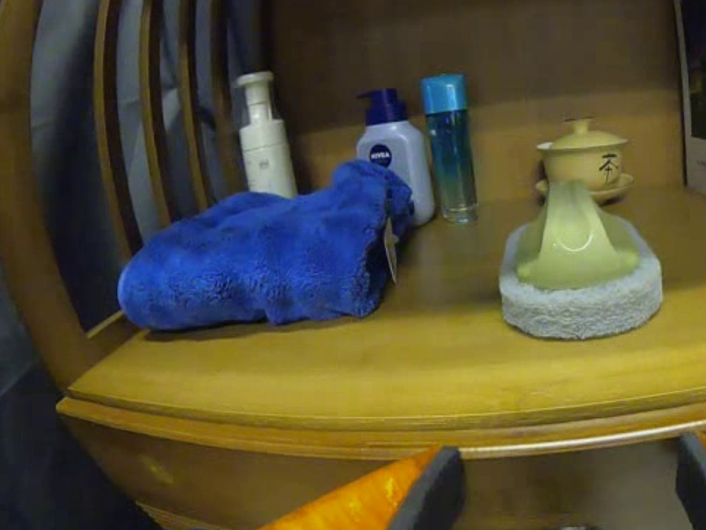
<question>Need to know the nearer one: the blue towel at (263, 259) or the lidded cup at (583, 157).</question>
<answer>blue towel</answer>
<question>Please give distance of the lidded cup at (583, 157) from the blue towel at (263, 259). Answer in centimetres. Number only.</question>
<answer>26.4</answer>
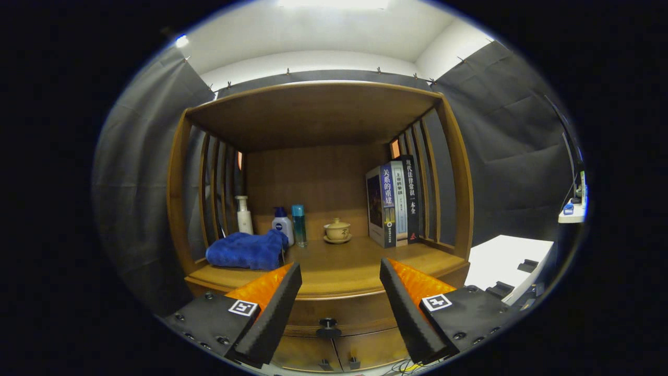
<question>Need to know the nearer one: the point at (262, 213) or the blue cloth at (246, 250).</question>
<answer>blue cloth at (246, 250)</answer>
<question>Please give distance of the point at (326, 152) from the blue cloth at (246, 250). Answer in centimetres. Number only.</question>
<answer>44.5</answer>
